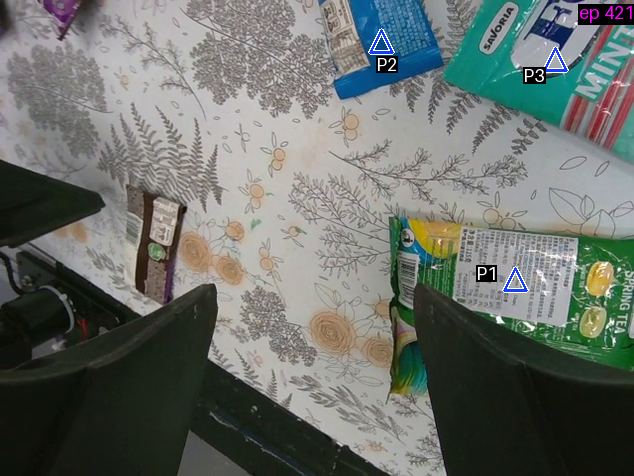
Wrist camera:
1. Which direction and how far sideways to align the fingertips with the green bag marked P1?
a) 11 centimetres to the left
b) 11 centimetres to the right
b)
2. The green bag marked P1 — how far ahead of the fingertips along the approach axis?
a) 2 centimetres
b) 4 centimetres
b)
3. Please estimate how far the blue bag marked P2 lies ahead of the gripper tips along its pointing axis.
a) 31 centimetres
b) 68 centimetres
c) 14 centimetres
c)
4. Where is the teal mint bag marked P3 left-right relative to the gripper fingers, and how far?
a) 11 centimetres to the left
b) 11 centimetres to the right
b)
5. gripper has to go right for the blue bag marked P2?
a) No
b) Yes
b)
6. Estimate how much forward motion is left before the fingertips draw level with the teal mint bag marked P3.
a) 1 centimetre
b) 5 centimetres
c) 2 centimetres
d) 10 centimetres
d)
